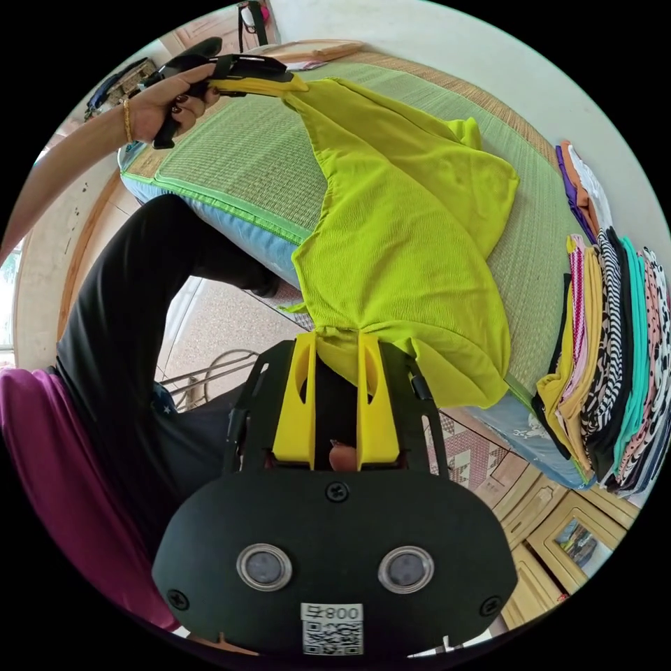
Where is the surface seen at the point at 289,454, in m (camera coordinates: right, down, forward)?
(-0.017, 0.038, 0.059)

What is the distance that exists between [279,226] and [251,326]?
2.182ft

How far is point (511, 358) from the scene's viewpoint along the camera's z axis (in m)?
0.230

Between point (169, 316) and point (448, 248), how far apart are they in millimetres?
1243

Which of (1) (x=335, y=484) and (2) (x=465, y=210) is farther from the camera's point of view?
(2) (x=465, y=210)

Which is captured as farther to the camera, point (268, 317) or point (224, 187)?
point (268, 317)

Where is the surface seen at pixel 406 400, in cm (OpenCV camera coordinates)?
(2.9, 2.5, 7.8)

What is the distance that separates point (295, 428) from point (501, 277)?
0.370 metres

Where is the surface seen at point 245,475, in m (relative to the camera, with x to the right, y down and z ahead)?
(-0.027, 0.040, 0.046)

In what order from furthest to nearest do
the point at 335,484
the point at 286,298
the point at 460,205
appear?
the point at 286,298 > the point at 460,205 > the point at 335,484

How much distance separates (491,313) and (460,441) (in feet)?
3.311

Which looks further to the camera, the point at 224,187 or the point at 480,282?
the point at 224,187

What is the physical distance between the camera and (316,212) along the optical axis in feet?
0.753

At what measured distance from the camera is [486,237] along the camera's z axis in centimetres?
22.4

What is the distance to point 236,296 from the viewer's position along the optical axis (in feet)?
2.669

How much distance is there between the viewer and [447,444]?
34.00 inches

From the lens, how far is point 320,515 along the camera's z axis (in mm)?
39

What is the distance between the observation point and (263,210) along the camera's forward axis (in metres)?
0.231

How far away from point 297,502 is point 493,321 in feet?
0.827

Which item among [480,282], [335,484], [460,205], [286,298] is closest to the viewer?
[335,484]

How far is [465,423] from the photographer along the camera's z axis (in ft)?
2.802

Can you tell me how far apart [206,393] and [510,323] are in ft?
3.801

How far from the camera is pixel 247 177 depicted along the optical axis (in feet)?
0.753
